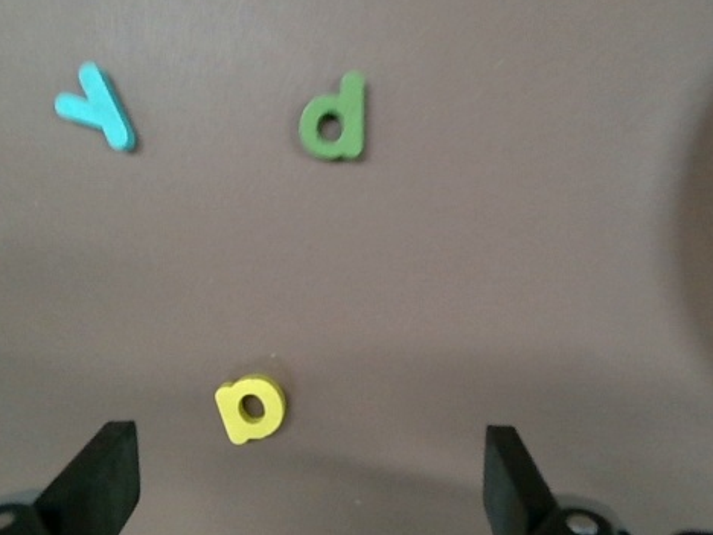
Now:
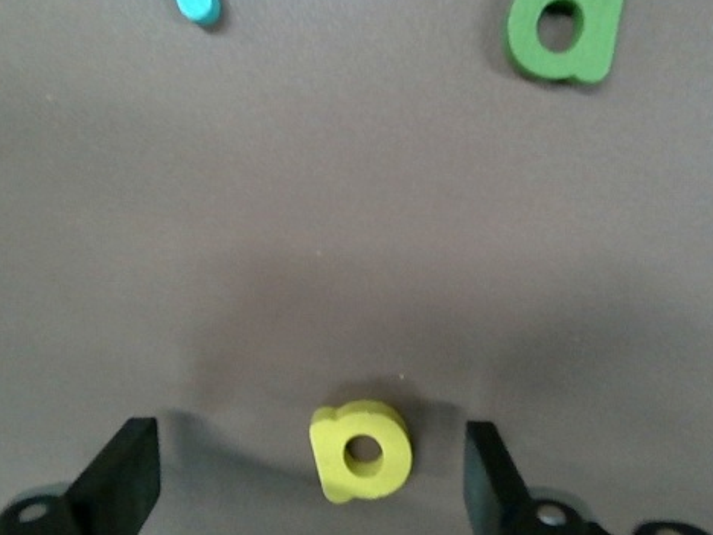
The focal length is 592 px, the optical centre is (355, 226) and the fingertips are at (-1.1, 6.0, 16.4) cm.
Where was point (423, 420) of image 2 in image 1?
[292, 383]
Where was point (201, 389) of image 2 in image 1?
[146, 383]
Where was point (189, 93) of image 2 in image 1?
[121, 192]
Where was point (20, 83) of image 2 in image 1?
[16, 197]
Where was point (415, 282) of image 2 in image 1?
[272, 293]
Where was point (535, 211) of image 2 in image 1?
[333, 238]
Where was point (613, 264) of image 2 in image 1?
[384, 265]
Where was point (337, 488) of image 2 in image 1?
[237, 434]
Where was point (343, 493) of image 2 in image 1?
[242, 436]
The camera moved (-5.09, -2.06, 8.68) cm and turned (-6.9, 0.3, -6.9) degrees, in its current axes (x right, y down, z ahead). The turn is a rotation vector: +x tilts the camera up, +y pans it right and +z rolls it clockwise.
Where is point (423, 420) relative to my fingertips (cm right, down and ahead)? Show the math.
Same point in image 1: (292, 383)
Lens distortion: small
Corrected for the turn = (292, 383) rotated by (6.9, -0.3, 6.9) degrees = (277, 300)
Disparity in x = 277 - 423 = -146 px
Pixels from centre = 277 - 355 = -78 px
Depth = (focal length * move right - pixels from centre * move ahead) / disparity = (592 * (-5.09) - (-78) * 8.68) / (-146) = (-3013.28 - (-677.04)) / (-146) = -2336.24 / (-146) = 16.0 cm
Right of the camera = (x - centre x) * depth / focal length = (423 - 355) * 16.0 / 592 = 1.8 cm
Down from the camera = (y - centre y) * depth / focal length = (420 - 226) * 16.0 / 592 = 5.2 cm
From the fingertips = (right, down, depth) - fingertips = (1.8, 5.2, 16.0) - (-1.1, 6.0, 16.4) = (2.9, -0.8, -0.4) cm
Between the fingers? maybe
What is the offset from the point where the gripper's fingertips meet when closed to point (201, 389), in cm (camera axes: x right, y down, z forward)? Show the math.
Same point in image 1: (146, 383)
Lens distortion: small
Corrected for the turn = (146, 383) rotated by (6.9, -0.3, 6.9) degrees = (134, 283)
Disparity in y = 283 - 389 = -106 px
Pixels from centre = 283 - 226 = 57 px
Depth = (focal length * move down - pixels from centre * move ahead) / disparity = (592 * (-2.06) - 57 * 8.68) / (-106) = (-1219.52 - 494.76) / (-106) = -1714.28 / (-106) = 16.2 cm
Right of the camera = (x - centre x) * depth / focal length = (201 - 355) * 16.2 / 592 = -4.2 cm
Down from the camera = (y - centre y) * depth / focal length = (389 - 226) * 16.2 / 592 = 4.5 cm
From the fingertips = (right, down, depth) - fingertips = (-4.2, 4.5, 16.2) - (-1.1, 6.0, 16.4) = (-3.1, -1.5, -0.2) cm
Between the fingers? maybe
